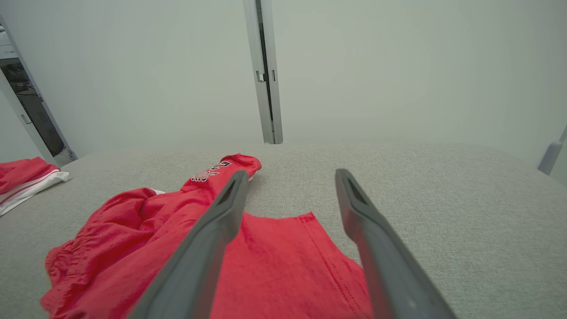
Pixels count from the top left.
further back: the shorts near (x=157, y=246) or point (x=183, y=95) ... point (x=183, y=95)
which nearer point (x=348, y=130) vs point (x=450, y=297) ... point (x=450, y=297)
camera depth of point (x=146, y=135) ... 91 centimeters
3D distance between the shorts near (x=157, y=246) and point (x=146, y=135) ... 85 centimeters
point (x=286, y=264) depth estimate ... 21 centimeters
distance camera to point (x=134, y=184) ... 38 centimeters
